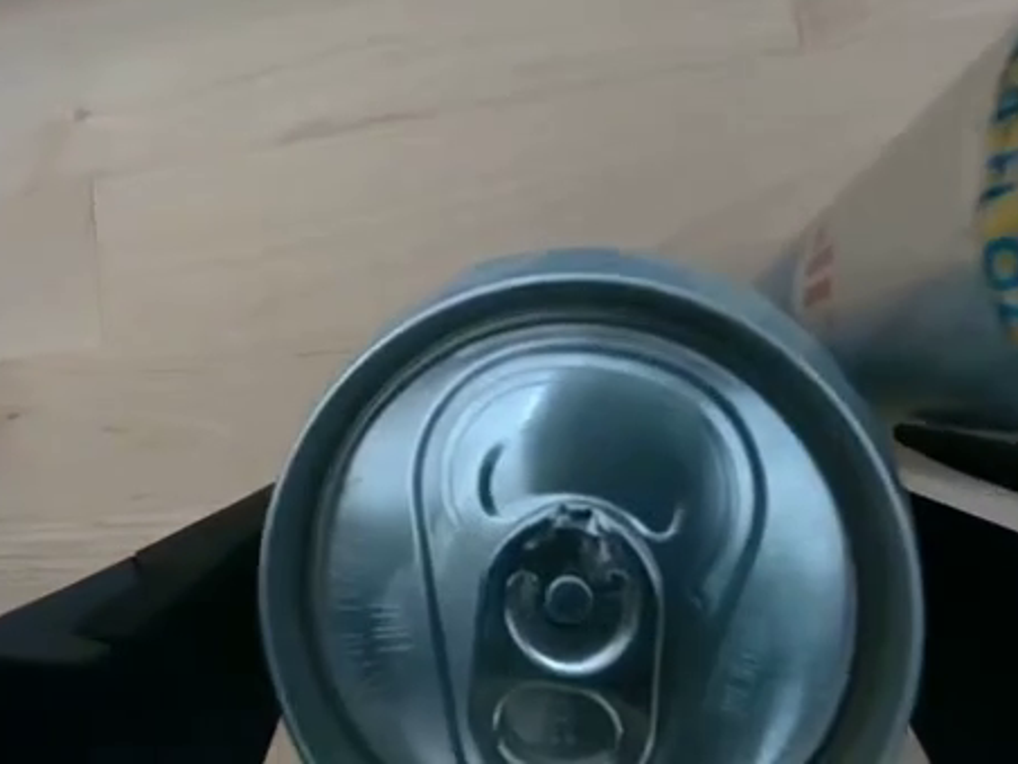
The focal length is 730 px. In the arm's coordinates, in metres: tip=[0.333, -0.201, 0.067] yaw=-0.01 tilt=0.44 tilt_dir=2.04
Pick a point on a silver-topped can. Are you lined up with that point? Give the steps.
Silver-topped can: at (588, 553)
Where the gripper would land: (585, 485)
Gap right in the picture ≈ 0.004 m
Gap up in the picture ≈ -0.002 m
Picture right, in the arm's axes = (cos(yaw), sin(yaw)) = (cos(-0.01), sin(-0.01)) = (1.000, -0.010)
Picture up, in the arm's axes = (-sin(yaw), cos(yaw)) = (0.010, 1.000)
Move = gap right · picture right + gap up · picture up = 0.004 · (1.000, -0.010) + (-0.002) · (0.010, 1.000) = (0.004, -0.002) m
Goal = tip + move = (0.333, -0.201) + (0.004, -0.002) = (0.337, -0.203) m
Length of the move = √(0.004² + (-0.002)²) = 0.004 m
Lined up (within 0.02 m)? 0.004 < 0.02, so yes
